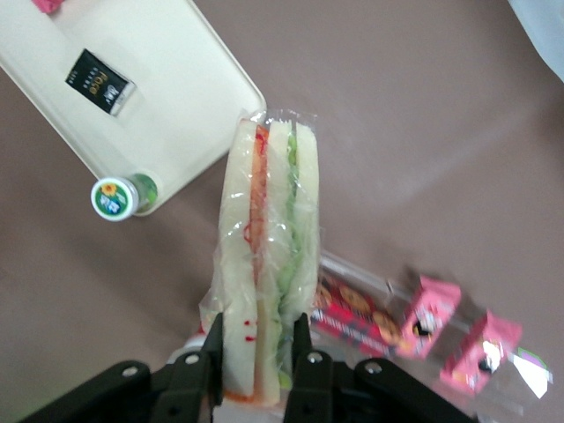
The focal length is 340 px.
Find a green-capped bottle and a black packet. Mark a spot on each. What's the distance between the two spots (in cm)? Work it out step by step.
Green-capped bottle: pixel (118, 198), depth ≈ 42.4 cm
Black packet: pixel (100, 81), depth ≈ 44.9 cm
Offset across the image ≈ 16.2 cm
Depth offset = 44.9 - 42.4 = 2.5 cm
Straight-line distance = sqrt(offset across the image^2 + depth offset^2) = sqrt(16.2^2 + 2.5^2) = 16.4 cm
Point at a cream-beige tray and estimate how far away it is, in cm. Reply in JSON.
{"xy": [167, 79], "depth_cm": 47.2}
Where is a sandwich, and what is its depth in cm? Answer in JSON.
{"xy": [268, 242], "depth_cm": 15.4}
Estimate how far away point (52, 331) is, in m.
0.561
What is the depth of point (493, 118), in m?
0.471
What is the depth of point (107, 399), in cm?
9.1
